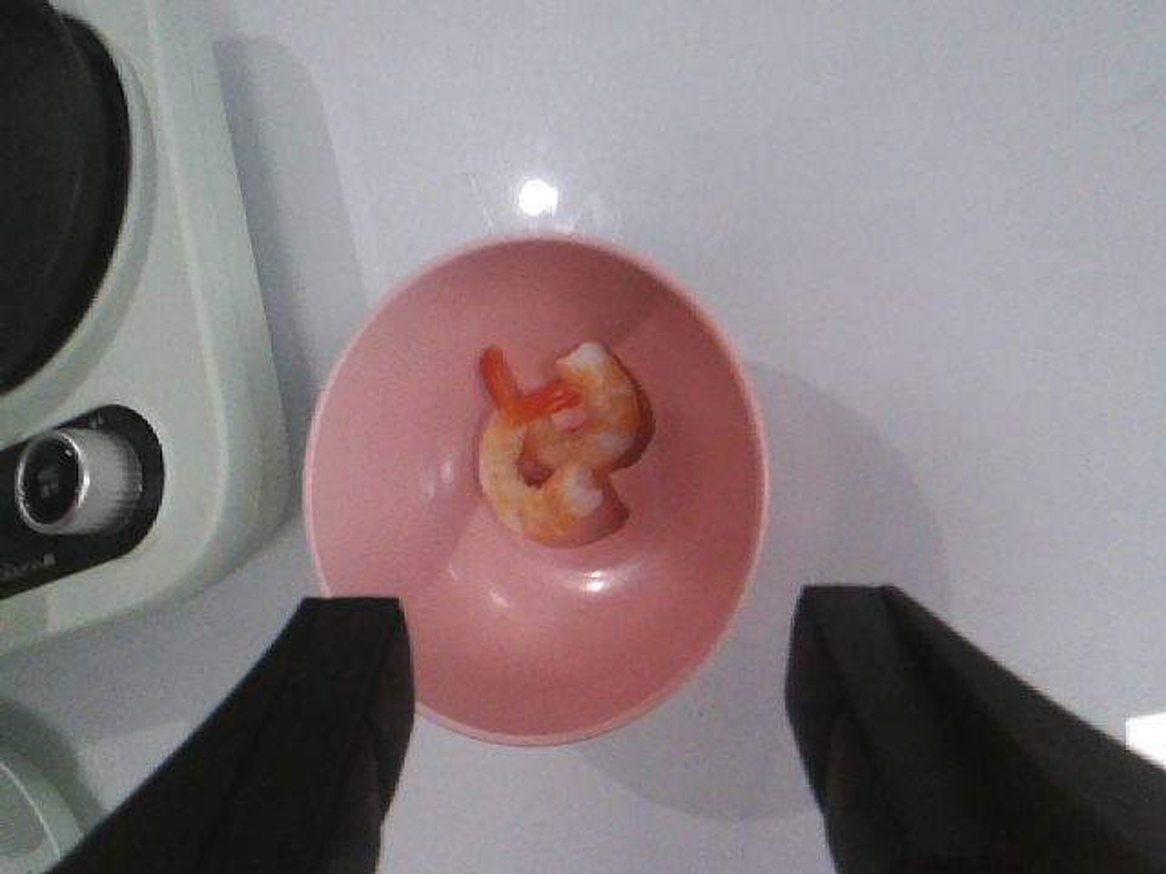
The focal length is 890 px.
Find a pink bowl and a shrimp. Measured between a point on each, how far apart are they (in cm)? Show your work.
Pink bowl: at (543, 645), depth ≈ 26.3 cm
Shrimp: at (549, 510), depth ≈ 27.7 cm
Difference in the image plane ≈ 3.8 cm
Depth difference = 27.7 - 26.3 = 1.4 cm
Straight-line distance = √(difference in the image plane² + depth difference²) = √(3.8² + 1.4²) = 4.0 cm
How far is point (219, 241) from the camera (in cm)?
30.2
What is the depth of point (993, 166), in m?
0.25
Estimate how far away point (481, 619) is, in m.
0.27
